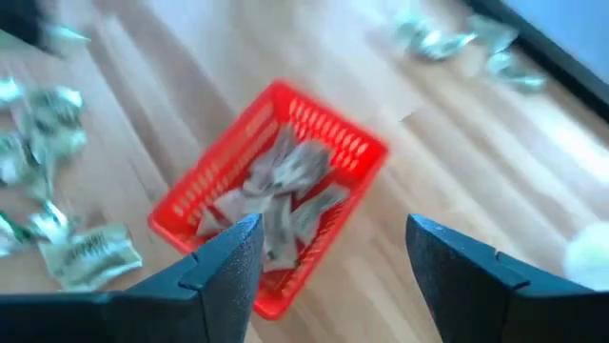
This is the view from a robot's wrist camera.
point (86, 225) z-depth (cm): 26.4
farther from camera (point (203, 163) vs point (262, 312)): point (203, 163)
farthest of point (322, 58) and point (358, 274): point (322, 58)
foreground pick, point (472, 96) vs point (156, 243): point (156, 243)
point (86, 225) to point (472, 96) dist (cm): 39.9
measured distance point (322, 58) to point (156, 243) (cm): 25.0
